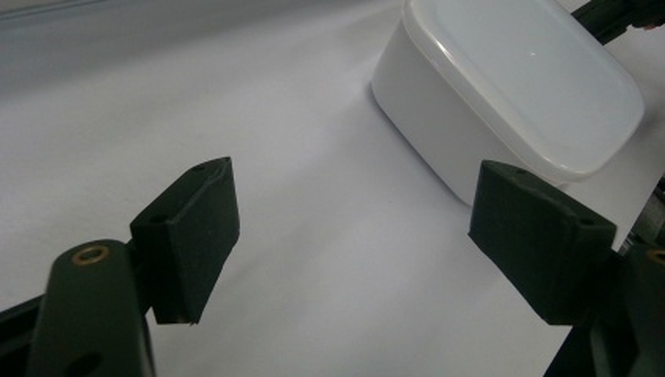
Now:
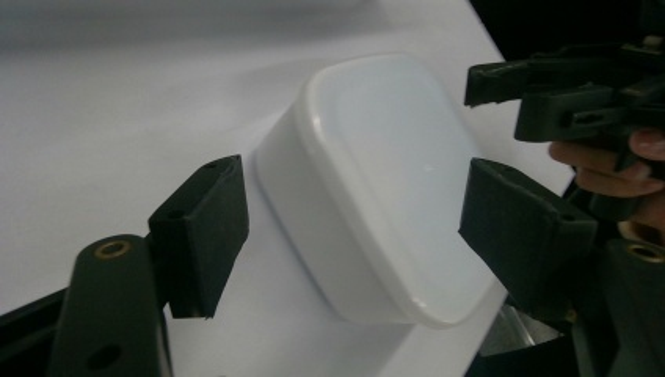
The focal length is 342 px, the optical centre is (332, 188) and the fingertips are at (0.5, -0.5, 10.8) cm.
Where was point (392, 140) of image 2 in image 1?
[492, 31]
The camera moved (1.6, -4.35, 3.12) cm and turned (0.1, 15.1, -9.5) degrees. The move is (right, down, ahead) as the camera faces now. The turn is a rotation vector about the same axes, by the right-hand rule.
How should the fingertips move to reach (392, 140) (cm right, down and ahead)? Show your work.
Match in image 1: (492, 31)
Lens distortion: small
Without the rotation = (492, 31) rotated by (-0.1, -15.1, 9.5) degrees = (413, 65)
Disparity in y = 65 - 140 = -75 px
Pixels from centre = 65 - 188 = -123 px
Depth = (focal length * move down - pixels from centre * move ahead) / disparity = (342 * (-4.35) - (-123) * 3.12) / (-75) = (-1487.7 - (-383.76)) / (-75) = -1103.94 / (-75) = 14.7 cm
Right of the camera = (x - centre x) * depth / focal length = (392 - 332) * 14.7 / 342 = 2.6 cm
Down from the camera = (y - centre y) * depth / focal length = (140 - 188) * 14.7 / 342 = -2.1 cm
From the fingertips = (right, down, depth) - fingertips = (2.6, -2.1, 14.7) - (0.5, -0.5, 10.8) = (2.1, -1.6, 3.9) cm
Between the fingers? no
